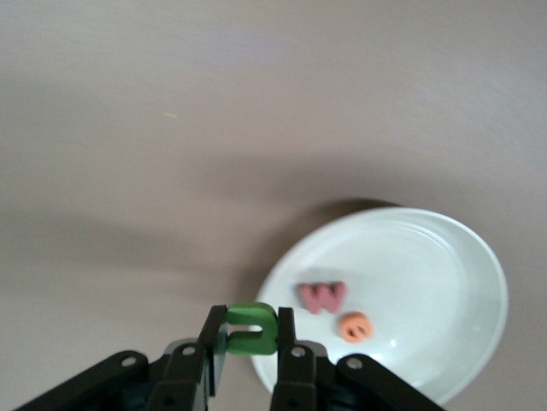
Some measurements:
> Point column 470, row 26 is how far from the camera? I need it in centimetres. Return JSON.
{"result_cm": 21.5}
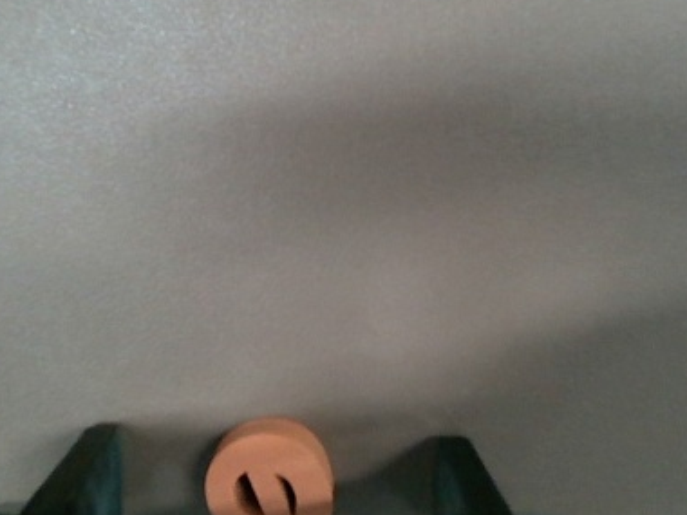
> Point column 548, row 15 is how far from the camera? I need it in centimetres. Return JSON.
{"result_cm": 13.1}
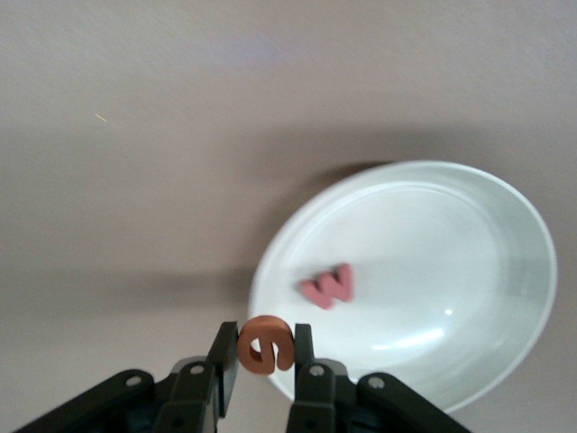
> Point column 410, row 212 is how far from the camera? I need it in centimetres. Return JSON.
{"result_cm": 22.1}
